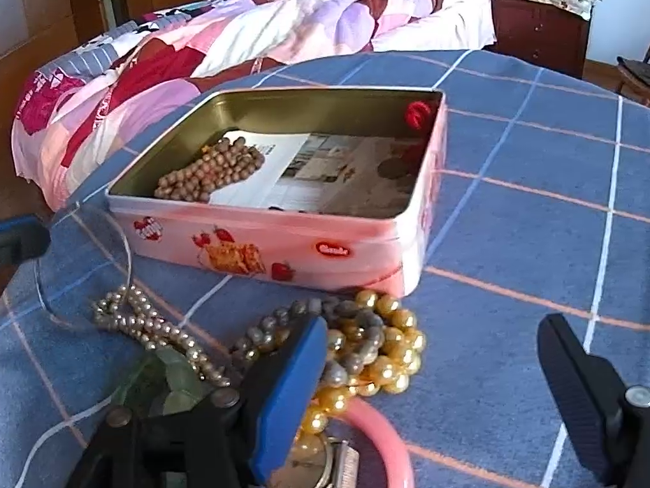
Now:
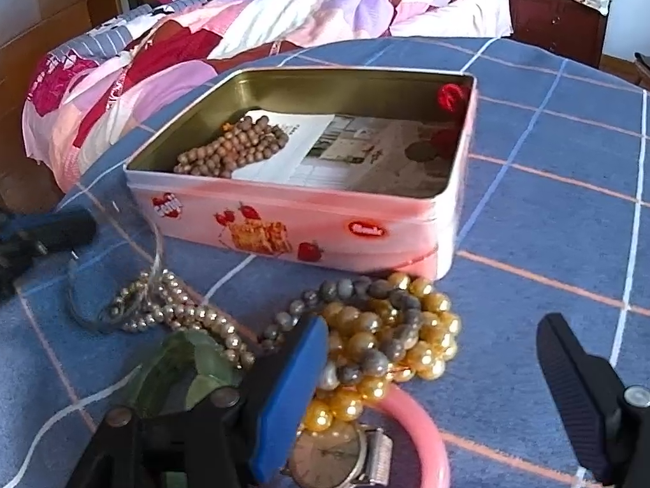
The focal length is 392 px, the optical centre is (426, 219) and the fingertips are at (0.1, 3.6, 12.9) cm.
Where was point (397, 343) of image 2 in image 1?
[356, 358]
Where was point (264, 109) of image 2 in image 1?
[242, 130]
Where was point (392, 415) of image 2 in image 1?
[359, 428]
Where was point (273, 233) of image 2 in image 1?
[246, 255]
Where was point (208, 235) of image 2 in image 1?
[187, 257]
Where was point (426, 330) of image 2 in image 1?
[388, 345]
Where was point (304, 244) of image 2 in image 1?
[276, 264]
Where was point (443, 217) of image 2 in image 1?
[406, 235]
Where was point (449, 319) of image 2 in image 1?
[414, 335]
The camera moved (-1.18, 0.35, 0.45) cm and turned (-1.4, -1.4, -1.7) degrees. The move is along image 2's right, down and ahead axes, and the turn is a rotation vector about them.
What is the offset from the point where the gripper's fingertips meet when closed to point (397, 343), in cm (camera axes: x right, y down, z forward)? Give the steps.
Match in image 1: (356, 358)
Lens distortion: too large to triangulate
Depth: about 12.7 cm
Right of the camera: about -1.0 cm
Down from the camera: about 4.2 cm
Offset = (right, down, depth) - fingertips = (-1.0, 4.2, 12.7) - (0.1, 3.6, 12.9) = (-1.1, 0.6, -0.2) cm
Would closing now pinch that exact spot? yes
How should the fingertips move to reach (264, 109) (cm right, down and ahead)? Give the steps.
Match in image 1: (242, 130)
Lens distortion: too large to triangulate
Depth: about 30.9 cm
Right of the camera: about -14.0 cm
Down from the camera: about -9.5 cm
Offset = (right, down, depth) - fingertips = (-14.0, -9.5, 30.9) - (0.1, 3.6, 12.9) = (-14.1, -13.1, 18.0) cm
Would closing now pinch that exact spot? no
